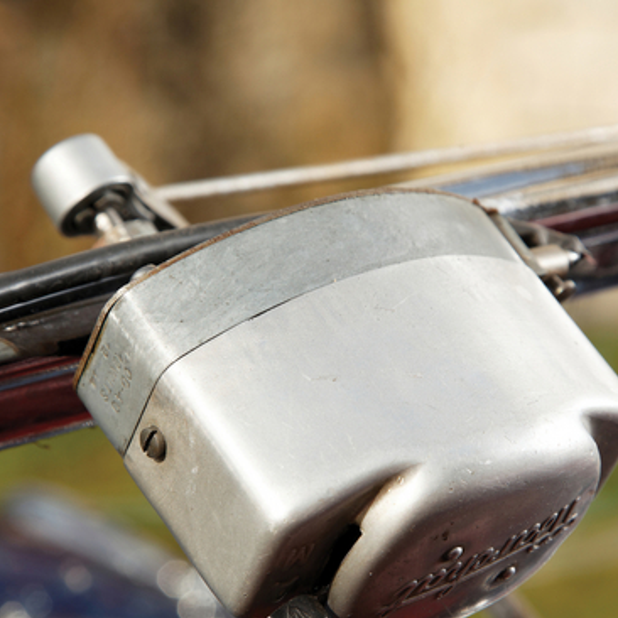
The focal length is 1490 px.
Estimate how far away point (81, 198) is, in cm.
31.5
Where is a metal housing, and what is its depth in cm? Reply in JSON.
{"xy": [360, 409], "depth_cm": 24.5}
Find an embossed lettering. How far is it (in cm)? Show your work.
Location: (483, 559)
Endpoints: (377, 615), (576, 514)
Apparent span = sqrt((576 - 377)^2 + (615 - 514)^2) = 223 px
Physical span ≈ 4.0 cm
Depth = focal length * physical span / apparent span = 1490 * 4.0 / 223 = 26.7 cm
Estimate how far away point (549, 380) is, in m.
0.26
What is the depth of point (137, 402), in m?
0.25
